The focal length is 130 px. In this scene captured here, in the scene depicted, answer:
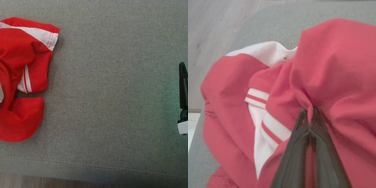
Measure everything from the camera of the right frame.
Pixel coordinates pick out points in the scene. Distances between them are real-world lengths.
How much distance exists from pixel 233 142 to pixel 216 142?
1.6 centimetres

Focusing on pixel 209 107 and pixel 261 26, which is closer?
pixel 209 107

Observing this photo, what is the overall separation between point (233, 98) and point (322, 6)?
244 millimetres

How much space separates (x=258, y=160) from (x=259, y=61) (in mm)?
100

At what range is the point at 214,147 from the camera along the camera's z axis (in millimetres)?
115

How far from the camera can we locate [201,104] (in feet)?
2.239

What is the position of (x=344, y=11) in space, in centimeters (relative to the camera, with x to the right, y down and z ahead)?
(11.4, -15.3, 21.9)

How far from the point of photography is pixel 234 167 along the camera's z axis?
0.101 m

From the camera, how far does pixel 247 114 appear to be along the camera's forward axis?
0.126 m

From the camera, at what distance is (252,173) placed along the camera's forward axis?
9.8 cm

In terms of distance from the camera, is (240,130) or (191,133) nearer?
(240,130)

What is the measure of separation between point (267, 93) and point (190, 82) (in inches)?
30.79

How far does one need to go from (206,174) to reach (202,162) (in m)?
0.016

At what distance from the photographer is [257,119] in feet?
0.397

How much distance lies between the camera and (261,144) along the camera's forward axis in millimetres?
102

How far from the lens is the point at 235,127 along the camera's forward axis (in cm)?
11.2

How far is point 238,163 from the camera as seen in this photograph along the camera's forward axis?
10.2cm

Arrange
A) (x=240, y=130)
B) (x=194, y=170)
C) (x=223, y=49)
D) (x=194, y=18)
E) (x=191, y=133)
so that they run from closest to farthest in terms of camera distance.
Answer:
(x=240, y=130) < (x=194, y=170) < (x=191, y=133) < (x=223, y=49) < (x=194, y=18)

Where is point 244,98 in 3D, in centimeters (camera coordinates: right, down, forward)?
(-3.6, 0.4, 13.5)

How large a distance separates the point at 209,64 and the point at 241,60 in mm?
755

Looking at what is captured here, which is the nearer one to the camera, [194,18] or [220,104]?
[220,104]

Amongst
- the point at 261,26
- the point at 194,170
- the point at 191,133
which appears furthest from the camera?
the point at 191,133

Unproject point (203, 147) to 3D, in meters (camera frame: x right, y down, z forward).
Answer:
(-0.092, 0.065, 0.168)
